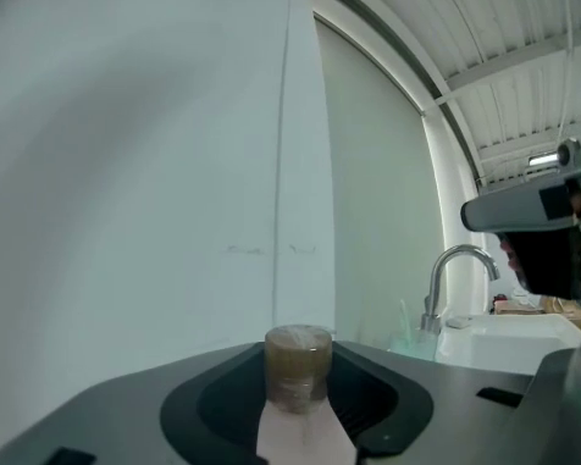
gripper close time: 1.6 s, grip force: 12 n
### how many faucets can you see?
there is one faucet.

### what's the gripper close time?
the gripper close time is 1.6 s.

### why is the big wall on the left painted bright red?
it isn't red, the wall on the left is white.

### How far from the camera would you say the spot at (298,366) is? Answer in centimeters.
7.4

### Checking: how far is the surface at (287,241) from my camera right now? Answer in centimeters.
22.3

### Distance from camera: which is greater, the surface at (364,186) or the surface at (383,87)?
surface at (383,87)

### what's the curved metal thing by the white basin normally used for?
it's a faucet, normally used for running water into the sink.

